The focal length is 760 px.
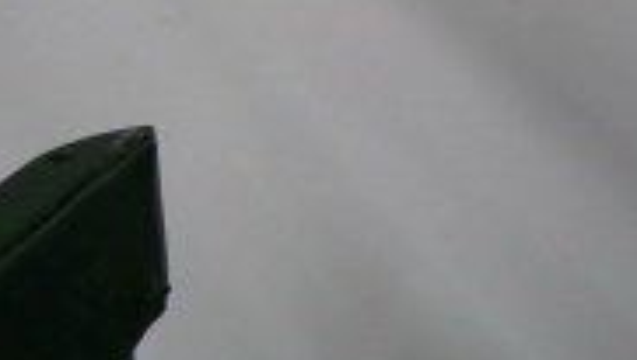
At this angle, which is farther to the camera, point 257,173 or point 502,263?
point 257,173

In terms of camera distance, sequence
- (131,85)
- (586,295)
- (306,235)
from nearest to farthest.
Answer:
(586,295), (306,235), (131,85)

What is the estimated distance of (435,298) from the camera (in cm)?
14.7

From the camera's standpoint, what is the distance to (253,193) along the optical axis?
17.1 cm

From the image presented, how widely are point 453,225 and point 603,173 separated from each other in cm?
3.3

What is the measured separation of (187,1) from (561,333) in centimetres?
13.0

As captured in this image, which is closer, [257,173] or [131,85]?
[257,173]

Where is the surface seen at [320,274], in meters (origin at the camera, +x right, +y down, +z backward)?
(0.001, 0.018, -0.157)

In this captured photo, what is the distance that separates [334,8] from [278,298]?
0.252 ft

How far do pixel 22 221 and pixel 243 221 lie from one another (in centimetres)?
9.5

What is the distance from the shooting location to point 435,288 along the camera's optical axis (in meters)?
0.148

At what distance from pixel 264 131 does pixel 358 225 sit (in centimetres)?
3.5

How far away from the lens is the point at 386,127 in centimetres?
17.0

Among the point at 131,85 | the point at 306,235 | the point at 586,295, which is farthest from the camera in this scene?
the point at 131,85

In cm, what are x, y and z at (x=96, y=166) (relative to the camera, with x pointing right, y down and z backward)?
(-2.2, -0.2, -8.2)

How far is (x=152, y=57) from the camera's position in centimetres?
20.0

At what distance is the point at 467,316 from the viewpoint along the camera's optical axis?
144 mm

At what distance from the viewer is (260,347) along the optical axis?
0.152 m

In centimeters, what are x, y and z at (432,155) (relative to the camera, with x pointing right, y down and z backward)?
(2.5, -0.5, -16.3)

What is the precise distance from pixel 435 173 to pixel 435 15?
45mm

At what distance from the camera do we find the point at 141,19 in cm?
20.8

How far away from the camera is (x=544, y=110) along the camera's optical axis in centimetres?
16.2
